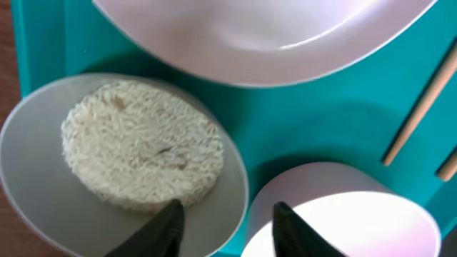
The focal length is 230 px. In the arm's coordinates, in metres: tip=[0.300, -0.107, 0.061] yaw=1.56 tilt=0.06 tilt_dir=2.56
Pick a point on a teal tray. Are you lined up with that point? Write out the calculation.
Teal tray: at (329, 118)
Spot straight below the gripper: (225, 152)
Offset right in the picture ≈ 0.068 m
Offset up in the picture ≈ 0.016 m
Picture right, in the arm's axes = (cos(yaw), sin(yaw)) = (cos(1.56), sin(1.56)) = (0.011, 1.000)
Picture up, in the arm's axes = (-sin(yaw), cos(yaw)) = (-1.000, 0.011)
Move = offset right × picture right + offset up × picture up = 0.068 × (0.011, 1.000) + 0.016 × (-1.000, 0.011) = (-0.015, 0.068) m
Target = tip + move = (0.300, -0.107) + (-0.015, 0.068) = (0.285, -0.039) m
Length of the move = √((-0.015)² + 0.068²) = 0.070 m
Lined up (within 0.02 m)? 0.070 ≥ 0.02, so no
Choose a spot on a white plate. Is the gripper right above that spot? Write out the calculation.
White plate: at (253, 43)
Spot straight below the gripper: (225, 152)
Offset right in the picture ≈ 0.015 m
Offset up in the picture ≈ 0.062 m
Picture right, in the arm's axes = (cos(yaw), sin(yaw)) = (cos(1.56), sin(1.56)) = (0.011, 1.000)
Picture up, in the arm's axes = (-sin(yaw), cos(yaw)) = (-1.000, 0.011)
Move = offset right × picture right + offset up × picture up = 0.015 × (0.011, 1.000) + 0.062 × (-1.000, 0.011) = (-0.062, 0.016) m
Target = tip + move = (0.300, -0.107) + (-0.062, 0.016) = (0.238, -0.091) m
Length of the move = √((-0.062)² + 0.016²) = 0.064 m
Lined up (within 0.02 m)? 0.064 ≥ 0.02, so no
